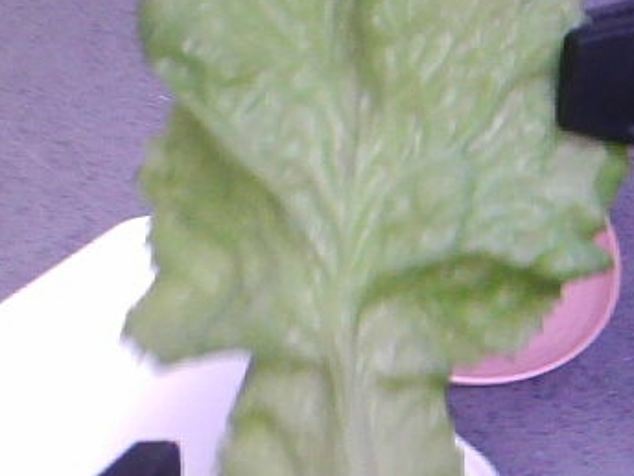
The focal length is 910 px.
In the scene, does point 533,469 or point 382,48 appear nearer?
point 382,48

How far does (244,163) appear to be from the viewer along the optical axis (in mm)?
194

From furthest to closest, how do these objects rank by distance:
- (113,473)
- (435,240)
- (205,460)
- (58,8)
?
1. (58,8)
2. (205,460)
3. (435,240)
4. (113,473)

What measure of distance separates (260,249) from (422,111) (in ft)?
0.151

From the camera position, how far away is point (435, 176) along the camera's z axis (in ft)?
0.639

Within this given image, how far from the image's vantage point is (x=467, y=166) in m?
0.195

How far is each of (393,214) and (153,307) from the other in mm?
56

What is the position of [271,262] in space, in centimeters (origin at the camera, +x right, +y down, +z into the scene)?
(-1.0, 0.5, 19.8)

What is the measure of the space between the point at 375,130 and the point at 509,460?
1.083 feet

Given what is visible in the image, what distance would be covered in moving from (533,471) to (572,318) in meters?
0.099

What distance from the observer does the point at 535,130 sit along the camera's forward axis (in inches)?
7.90

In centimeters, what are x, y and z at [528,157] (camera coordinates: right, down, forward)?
(4.7, -1.8, 20.0)

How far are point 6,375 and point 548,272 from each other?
1.169 feet

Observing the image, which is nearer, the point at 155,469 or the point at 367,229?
the point at 155,469

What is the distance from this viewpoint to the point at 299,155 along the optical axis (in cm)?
19.5

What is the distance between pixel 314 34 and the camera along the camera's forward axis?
0.201 metres

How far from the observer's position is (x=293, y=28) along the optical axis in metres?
0.201

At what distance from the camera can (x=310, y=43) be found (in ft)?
0.658

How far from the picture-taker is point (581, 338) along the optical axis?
509 millimetres

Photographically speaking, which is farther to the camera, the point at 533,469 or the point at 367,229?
the point at 533,469

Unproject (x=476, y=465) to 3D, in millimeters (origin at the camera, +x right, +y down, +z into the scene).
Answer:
(83, 119, 467)

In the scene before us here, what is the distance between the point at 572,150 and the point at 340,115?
5.3cm

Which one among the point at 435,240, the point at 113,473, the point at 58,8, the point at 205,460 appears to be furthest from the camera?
the point at 58,8
